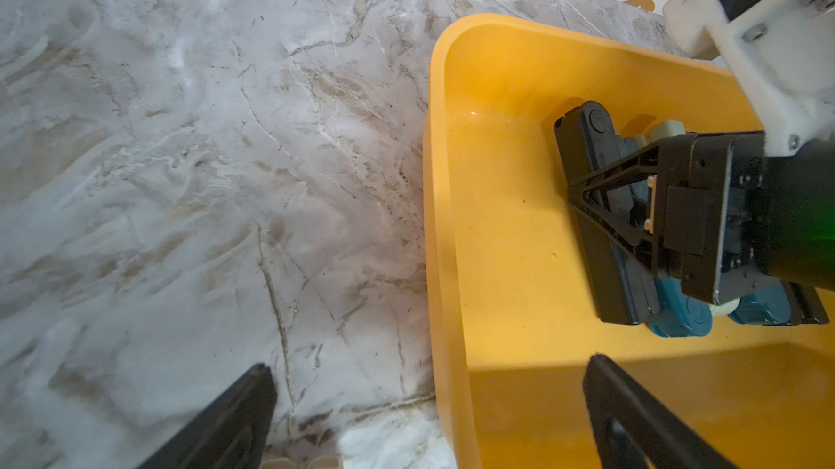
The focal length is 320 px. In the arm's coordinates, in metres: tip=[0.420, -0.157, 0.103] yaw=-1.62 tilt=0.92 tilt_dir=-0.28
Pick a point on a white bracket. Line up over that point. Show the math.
White bracket: pixel (768, 56)
Spot straight below the gripper: (376, 365)
Offset right in the image ≈ 0.125 m
Offset up in the image ≈ 0.104 m
Image right, in the arm's axes = (cos(yaw), sin(yaw)) = (cos(-1.62), sin(-1.62)) = (-0.049, -0.999)
Image up, in the arm's axes = (-sin(yaw), cos(yaw)) = (0.999, -0.049)
Move = offset right × image right + offset up × image up = 0.125 × (-0.049, -0.999) + 0.104 × (0.999, -0.049) = (0.098, -0.130) m
Goal = tip + move = (0.420, -0.157) + (0.098, -0.130) = (0.518, -0.287) m
Distance to move = √(0.098² + (-0.130)²) = 0.163 m
Lined up already (within 0.02 m)? 0.163 ≥ 0.02, so no
